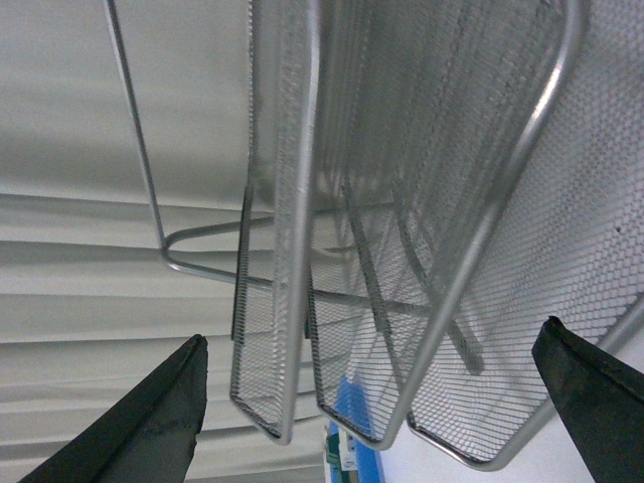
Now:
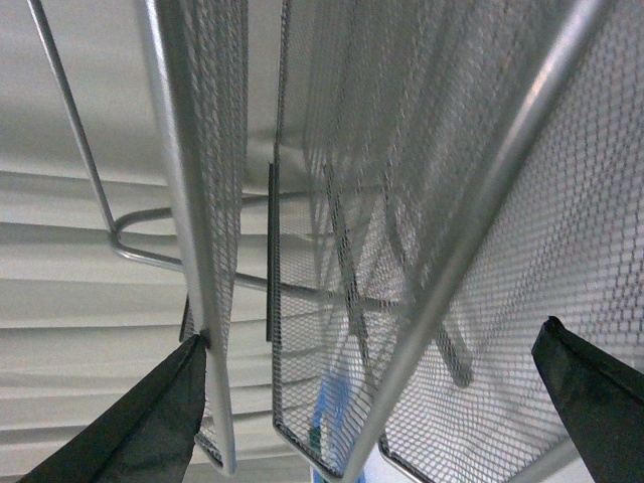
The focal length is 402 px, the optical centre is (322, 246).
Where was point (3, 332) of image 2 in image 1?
[46, 345]
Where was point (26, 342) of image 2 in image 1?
[66, 355]
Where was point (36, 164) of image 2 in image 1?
[90, 191]
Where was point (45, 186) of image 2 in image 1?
[97, 210]
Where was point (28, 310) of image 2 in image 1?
[71, 324]
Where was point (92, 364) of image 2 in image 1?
[124, 376]
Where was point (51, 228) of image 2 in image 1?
[99, 248]
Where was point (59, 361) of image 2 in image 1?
[95, 373]
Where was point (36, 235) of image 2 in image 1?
[85, 254]
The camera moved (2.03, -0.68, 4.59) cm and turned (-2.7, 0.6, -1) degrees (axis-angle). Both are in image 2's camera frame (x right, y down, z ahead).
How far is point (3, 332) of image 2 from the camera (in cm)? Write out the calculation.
Match in image 1: (46, 345)
Lens distortion: small
With the camera's turn undone = (46, 345) rotated by (2.7, -0.6, 1) degrees = (41, 321)
Shift in x = 41 - 3 = 38 px
Pixels from centre = 41 - 322 = -281 px
Depth = (focal length × move right - pixels from centre × move ahead) / shift = (402 × 2.03 - (-281) × 4.59) / 38 = (816.06 - (-1289.79)) / 38 = 2105.85 / 38 = 55.4 cm
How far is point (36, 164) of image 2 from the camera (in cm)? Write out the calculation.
Match in image 1: (90, 191)
Lens distortion: small
With the camera's turn undone = (90, 191) rotated by (2.7, -0.6, 1) degrees = (84, 167)
Shift in x = 84 - 36 = 48 px
Pixels from centre = 84 - 322 = -238 px
Depth = (focal length × move right - pixels from centre × move ahead) / shift = (402 × 2.03 - (-238) × 4.59) / 48 = (816.06 - (-1092.42)) / 48 = 1908.48 / 48 = 39.8 cm
